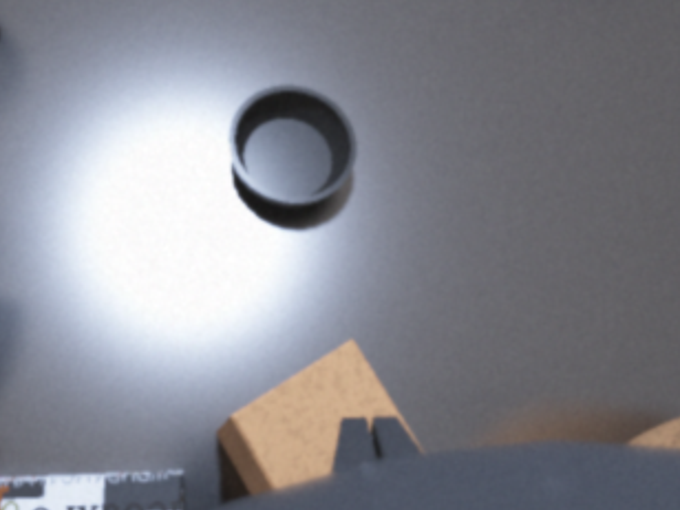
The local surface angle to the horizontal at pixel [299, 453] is 0°.
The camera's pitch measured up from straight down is 20°.
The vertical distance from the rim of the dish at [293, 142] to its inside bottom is 1.9cm.
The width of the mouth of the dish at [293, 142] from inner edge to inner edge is 5.9cm.
